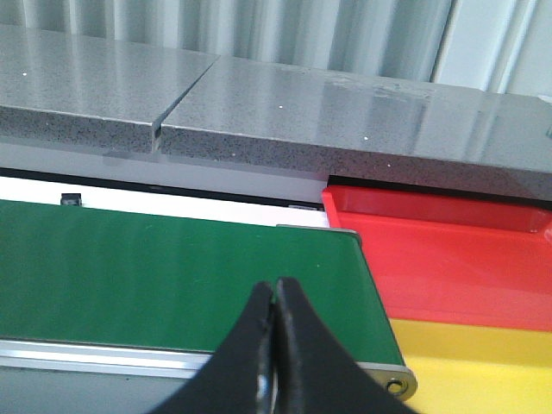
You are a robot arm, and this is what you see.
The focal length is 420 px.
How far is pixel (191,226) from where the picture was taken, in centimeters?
Roughly 36.3 cm.
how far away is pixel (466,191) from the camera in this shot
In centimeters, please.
Roughly 56.0 cm.
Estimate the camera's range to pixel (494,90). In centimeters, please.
Roughly 104.9 cm.
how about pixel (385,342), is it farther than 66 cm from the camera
Nope.
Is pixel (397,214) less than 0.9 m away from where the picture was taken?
Yep.
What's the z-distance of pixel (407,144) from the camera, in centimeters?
Roughly 56.6 cm.
